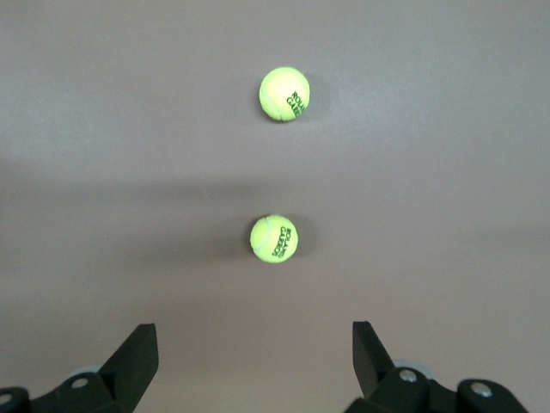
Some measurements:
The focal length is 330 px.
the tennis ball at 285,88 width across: 6.4 cm
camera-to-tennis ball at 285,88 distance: 42.3 cm
